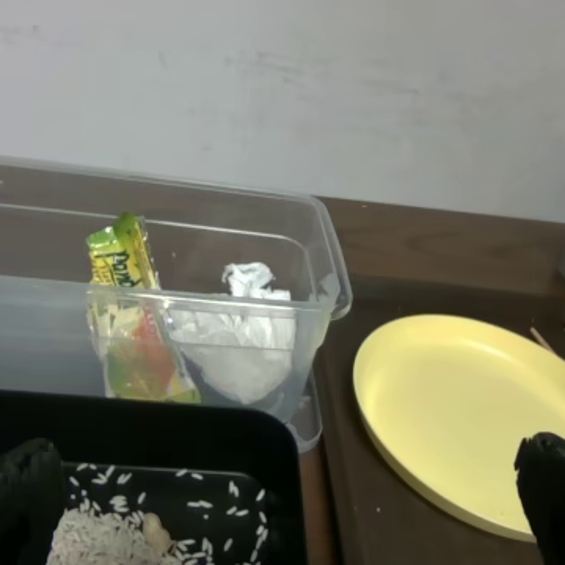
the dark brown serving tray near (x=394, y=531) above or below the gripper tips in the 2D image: below
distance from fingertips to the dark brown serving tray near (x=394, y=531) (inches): 7.9
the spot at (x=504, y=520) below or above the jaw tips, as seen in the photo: below
